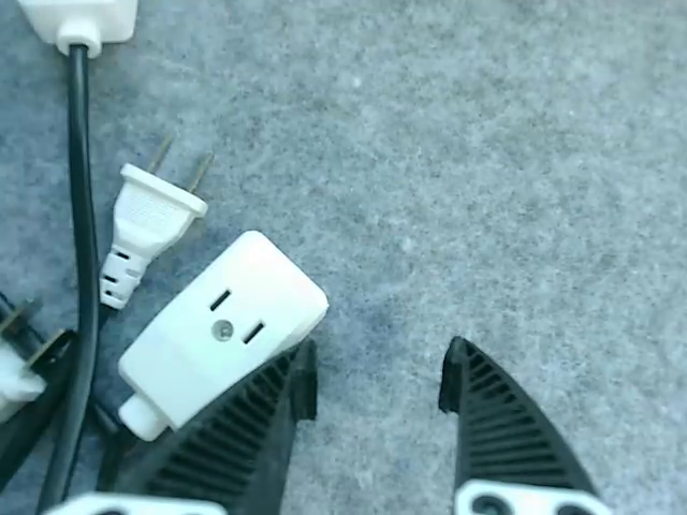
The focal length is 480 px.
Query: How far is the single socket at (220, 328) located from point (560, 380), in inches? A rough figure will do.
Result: 4 in
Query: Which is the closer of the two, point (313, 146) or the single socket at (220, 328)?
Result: the single socket at (220, 328)
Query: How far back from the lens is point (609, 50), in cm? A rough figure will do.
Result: 18 cm
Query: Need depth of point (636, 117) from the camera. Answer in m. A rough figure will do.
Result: 0.17 m
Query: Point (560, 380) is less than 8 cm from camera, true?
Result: no
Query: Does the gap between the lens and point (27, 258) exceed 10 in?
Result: no
